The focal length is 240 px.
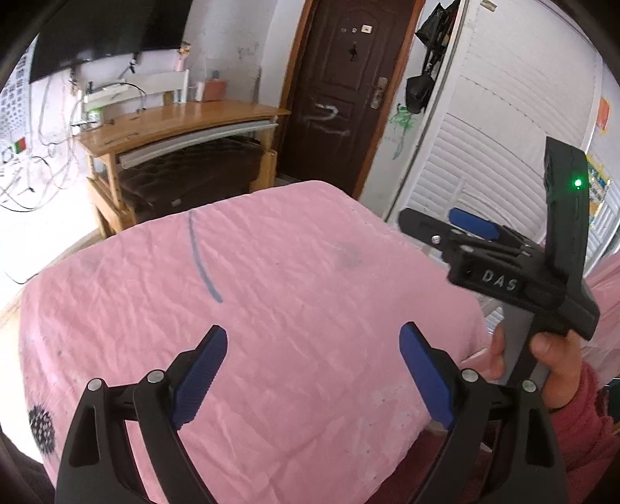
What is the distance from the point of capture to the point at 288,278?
26.0 cm

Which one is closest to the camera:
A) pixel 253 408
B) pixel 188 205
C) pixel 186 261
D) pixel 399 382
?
pixel 253 408

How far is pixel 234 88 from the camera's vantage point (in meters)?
1.435

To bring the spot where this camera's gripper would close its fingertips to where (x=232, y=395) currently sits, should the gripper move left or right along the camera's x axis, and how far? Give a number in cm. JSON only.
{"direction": "left", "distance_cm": 6.0}

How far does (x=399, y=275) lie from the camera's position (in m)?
0.307

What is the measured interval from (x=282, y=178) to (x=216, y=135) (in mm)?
1255

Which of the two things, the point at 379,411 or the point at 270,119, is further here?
the point at 270,119

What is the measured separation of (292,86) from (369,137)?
2.550ft

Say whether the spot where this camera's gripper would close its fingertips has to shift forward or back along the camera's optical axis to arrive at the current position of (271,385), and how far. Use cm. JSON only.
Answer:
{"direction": "forward", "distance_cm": 4.0}

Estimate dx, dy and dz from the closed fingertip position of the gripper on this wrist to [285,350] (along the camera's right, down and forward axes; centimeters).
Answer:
(-2.3, 4.0, 6.6)

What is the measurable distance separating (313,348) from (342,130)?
5.991 ft

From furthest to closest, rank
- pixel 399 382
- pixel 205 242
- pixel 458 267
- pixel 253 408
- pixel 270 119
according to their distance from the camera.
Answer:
pixel 270 119, pixel 205 242, pixel 399 382, pixel 253 408, pixel 458 267

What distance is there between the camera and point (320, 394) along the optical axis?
173 millimetres

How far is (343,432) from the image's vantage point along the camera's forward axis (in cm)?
15.1

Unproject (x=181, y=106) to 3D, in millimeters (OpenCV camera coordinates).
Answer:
(-788, -953, 1041)

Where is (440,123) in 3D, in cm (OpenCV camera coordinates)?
(54.3, -59.7, 77.2)

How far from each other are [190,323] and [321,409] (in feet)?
0.440

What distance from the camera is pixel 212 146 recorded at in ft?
3.978

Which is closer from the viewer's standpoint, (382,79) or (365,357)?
(365,357)

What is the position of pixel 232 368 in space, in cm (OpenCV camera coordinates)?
(-6.4, 8.4, 17.2)

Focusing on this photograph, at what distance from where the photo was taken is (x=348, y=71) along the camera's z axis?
1.324m

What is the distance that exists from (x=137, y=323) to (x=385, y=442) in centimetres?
24.1

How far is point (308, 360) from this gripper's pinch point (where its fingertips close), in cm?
7.9

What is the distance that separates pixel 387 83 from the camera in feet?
4.104

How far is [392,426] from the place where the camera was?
159mm

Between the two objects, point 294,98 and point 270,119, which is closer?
point 270,119

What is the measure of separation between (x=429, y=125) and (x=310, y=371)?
3.445 ft
